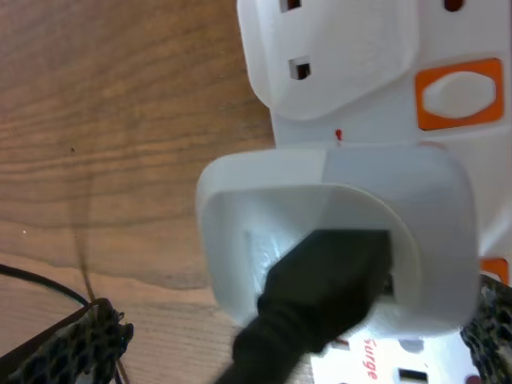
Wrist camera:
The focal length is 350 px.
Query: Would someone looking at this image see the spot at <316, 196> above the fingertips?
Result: Yes.
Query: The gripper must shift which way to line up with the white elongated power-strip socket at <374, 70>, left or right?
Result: That's right.
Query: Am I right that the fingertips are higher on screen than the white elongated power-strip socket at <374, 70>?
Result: No.
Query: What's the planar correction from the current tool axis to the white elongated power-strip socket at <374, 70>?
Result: The gripper should go 25 mm to the right and 62 mm up.
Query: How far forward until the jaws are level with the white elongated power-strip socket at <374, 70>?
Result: About 22 mm, forward only.
